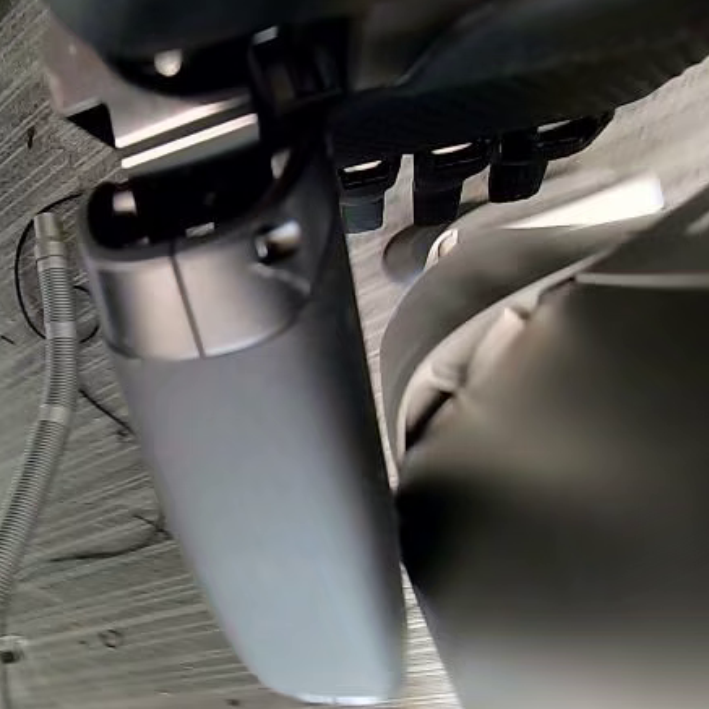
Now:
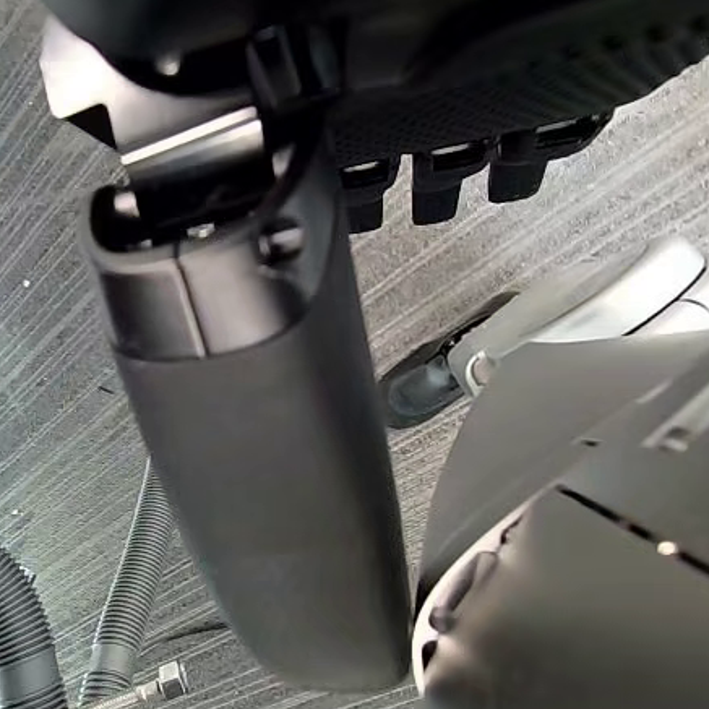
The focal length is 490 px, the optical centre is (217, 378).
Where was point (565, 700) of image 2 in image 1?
on the gripper
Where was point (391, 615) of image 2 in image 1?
on the gripper
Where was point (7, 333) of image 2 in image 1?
out of view
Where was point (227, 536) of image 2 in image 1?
on the gripper
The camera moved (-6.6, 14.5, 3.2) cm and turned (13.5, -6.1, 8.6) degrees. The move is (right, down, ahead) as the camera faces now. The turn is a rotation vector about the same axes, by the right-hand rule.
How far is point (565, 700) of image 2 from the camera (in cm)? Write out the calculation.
In image 1: it moves with the camera, so can't triangulate
Estimated depth: about 6.0 cm
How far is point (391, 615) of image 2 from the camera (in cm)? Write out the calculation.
In image 1: it moves with the camera, so can't triangulate
Estimated depth: about 7.0 cm
